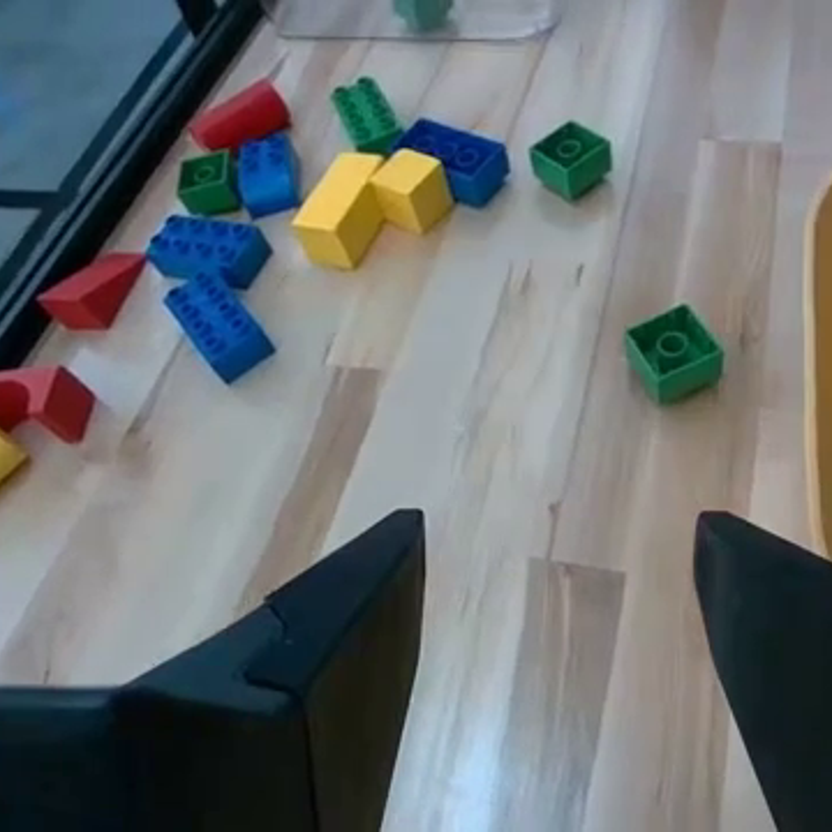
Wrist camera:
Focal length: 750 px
Q1. With col = 1 - int(2 * x / width), which index would the green block @ (676, 354) get, column 0 or column 1?
A1. column 0

Q2. Moving sideways at a steady speed, the red wedge-like block @ (42, 394) would exit the picture slowest by heading which way, left or right?
A2. right

Q3. Working right-to-left across the frame, which of the red wedge-like block @ (42, 394) and the blue block @ (474, 158) gets handled last, the red wedge-like block @ (42, 394) or the blue block @ (474, 158)?
A3. the red wedge-like block

Q4. To crop this photo so the blue block @ (474, 158) is cut out but the green block @ (676, 354) stays in, which side should be trimmed: right or left?
A4. left

Q5. If you swept your eyes up from the bottom edge of the picture, which of the green block @ (676, 354) or the blue block @ (474, 158) would you come to first?
A5. the green block

